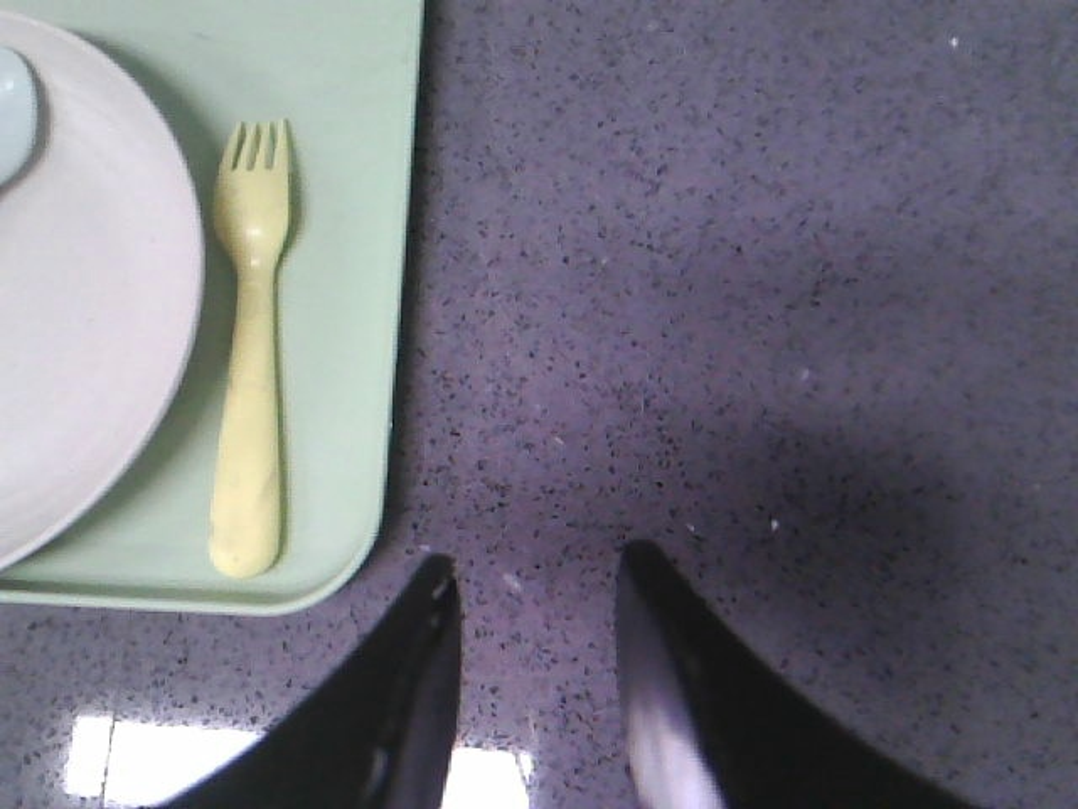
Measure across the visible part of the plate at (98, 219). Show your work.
Physical size ≈ 14.5 cm
Opposite edges: (101, 53), (101, 494)
Size in the image = 494 - 53 = 441 px
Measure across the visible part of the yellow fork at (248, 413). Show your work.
Physical size ≈ 15.5 cm
Opposite edges: (246, 577), (253, 125)
Size in the image = √((253 - 246)² + (577 - 125)²) = 452 px
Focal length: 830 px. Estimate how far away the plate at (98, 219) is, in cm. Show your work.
Distance from the camera = focal length × physical size / size in the image = 830 × 14.5 / 441 = 27.3 cm
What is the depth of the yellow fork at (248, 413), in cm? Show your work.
Distance from the camera = focal length × physical size / size in the image = 830 × 15.5 / 452 = 28.5 cm
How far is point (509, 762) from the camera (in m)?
0.256
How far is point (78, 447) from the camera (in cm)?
27.1
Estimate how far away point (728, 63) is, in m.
0.300
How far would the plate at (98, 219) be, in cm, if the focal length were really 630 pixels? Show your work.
Distance from the camera = focal length × physical size / size in the image = 630 × 14.5 / 441 = 20.7 cm
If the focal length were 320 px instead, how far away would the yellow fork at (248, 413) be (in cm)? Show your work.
Distance from the camera = focal length × physical size / size in the image = 320 × 15.5 / 452 = 11.0 cm
